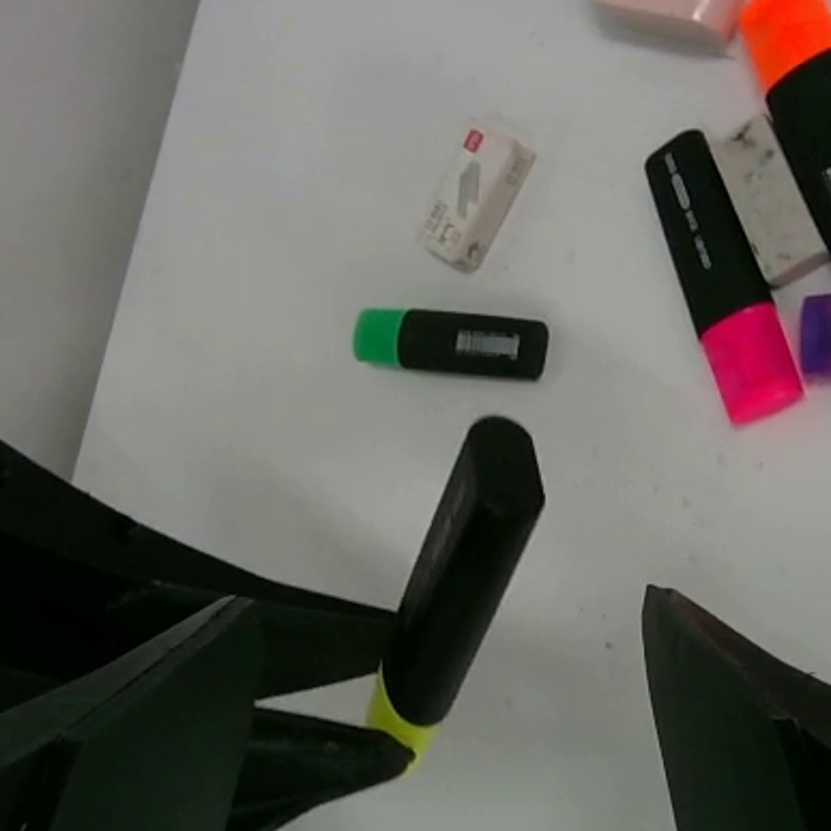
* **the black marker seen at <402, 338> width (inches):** 1.0
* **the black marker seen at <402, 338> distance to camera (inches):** 14.9
